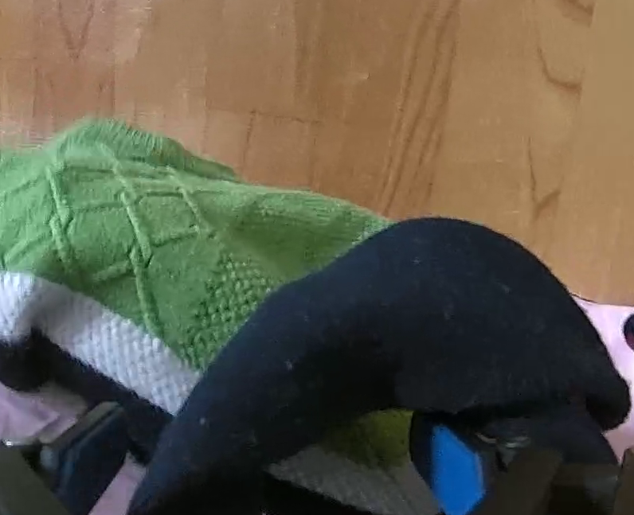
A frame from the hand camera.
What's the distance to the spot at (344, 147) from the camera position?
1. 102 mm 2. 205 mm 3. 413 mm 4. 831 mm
3
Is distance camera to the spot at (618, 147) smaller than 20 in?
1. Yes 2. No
1
